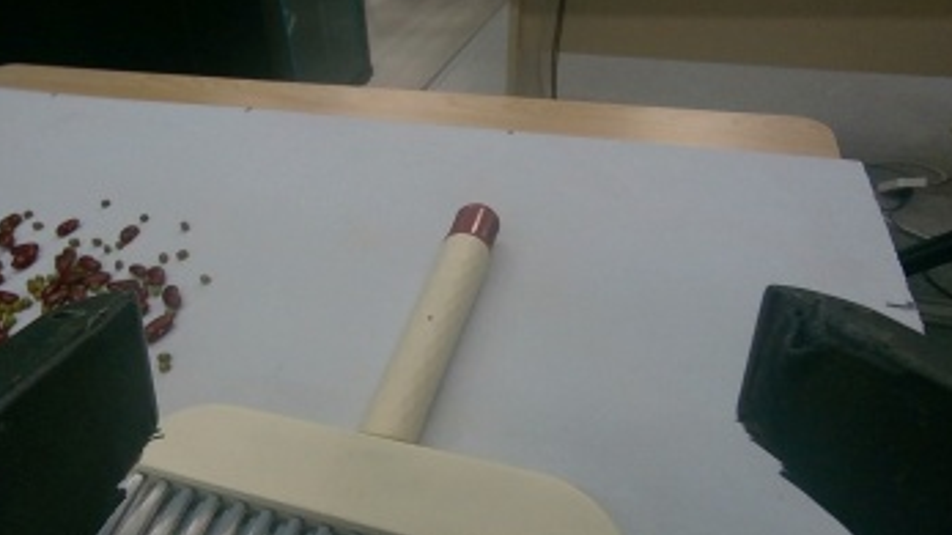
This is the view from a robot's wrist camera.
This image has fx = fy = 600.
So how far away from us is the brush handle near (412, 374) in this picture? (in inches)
I'd say 8.7 inches.

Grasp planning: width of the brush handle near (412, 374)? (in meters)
Probably around 0.020 meters.

